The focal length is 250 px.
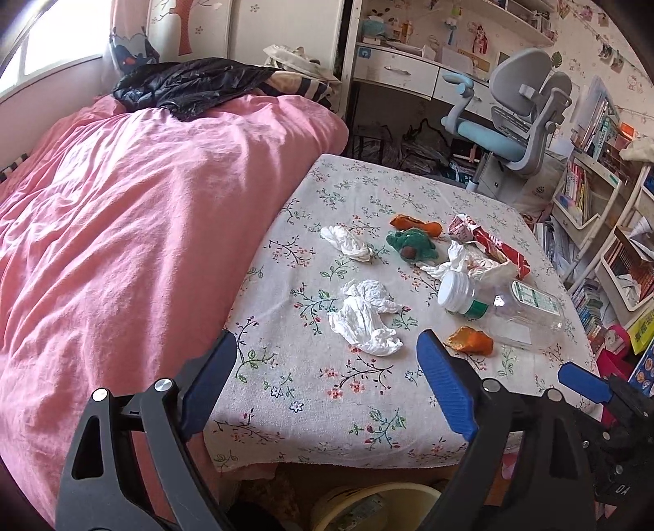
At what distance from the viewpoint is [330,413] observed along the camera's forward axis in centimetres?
15.7

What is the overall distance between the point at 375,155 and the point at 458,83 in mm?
809

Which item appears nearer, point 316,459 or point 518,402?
point 518,402

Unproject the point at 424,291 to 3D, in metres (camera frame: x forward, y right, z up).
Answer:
(0.262, 0.109, -0.028)

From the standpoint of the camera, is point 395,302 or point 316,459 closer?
point 316,459

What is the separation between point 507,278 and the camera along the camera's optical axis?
0.210 metres

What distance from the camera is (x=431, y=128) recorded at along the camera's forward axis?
143.5 centimetres

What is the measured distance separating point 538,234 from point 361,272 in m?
1.041

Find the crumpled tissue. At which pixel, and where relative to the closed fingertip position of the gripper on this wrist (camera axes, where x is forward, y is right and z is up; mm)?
(364, 317), offset (85, 34, -10)

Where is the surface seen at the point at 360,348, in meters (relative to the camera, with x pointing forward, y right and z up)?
(0.193, 0.028, -0.066)

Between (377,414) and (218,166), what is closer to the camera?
(377,414)

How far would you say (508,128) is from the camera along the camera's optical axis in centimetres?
62.8

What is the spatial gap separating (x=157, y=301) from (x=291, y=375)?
0.119 meters

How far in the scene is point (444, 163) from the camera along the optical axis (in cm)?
142.4

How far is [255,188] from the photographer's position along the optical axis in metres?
0.310

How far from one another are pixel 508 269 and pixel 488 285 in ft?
0.114

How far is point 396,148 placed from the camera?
4.631ft

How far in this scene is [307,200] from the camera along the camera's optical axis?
349 mm
